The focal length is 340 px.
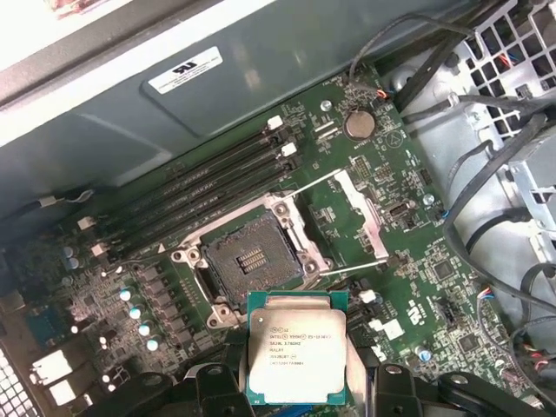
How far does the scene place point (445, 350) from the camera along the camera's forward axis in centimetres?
25.7

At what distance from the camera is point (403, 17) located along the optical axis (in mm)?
204

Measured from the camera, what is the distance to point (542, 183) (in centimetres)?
16.9

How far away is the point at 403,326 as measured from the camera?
0.256m

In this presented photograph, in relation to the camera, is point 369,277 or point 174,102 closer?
point 174,102

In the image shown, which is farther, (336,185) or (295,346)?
(336,185)

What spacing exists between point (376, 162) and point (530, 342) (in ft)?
0.603

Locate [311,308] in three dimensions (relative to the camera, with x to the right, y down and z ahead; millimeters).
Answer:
(15, 43, 153)

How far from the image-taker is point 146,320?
25.5cm

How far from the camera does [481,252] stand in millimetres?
267

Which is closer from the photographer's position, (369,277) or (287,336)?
(287,336)

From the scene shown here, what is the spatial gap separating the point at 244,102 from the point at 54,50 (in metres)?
0.125

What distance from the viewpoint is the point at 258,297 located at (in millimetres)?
150

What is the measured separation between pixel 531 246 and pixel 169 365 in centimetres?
29.5

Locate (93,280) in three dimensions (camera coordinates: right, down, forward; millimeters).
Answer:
(-138, 50, 255)

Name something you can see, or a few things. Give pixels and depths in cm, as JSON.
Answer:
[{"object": "open socket", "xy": [247, 260], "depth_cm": 25.2}, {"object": "cpu", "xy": [295, 347], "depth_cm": 14.8}]

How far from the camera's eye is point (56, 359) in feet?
0.744

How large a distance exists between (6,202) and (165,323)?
0.428ft
